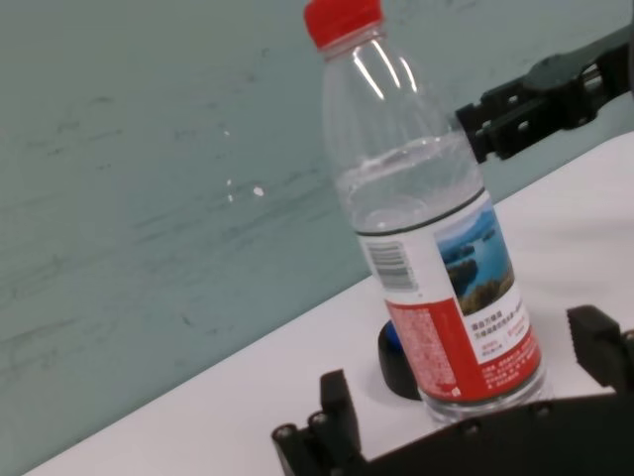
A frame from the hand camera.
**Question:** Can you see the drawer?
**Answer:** No.

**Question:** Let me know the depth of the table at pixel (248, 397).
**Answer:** 45.8 centimeters from the camera.

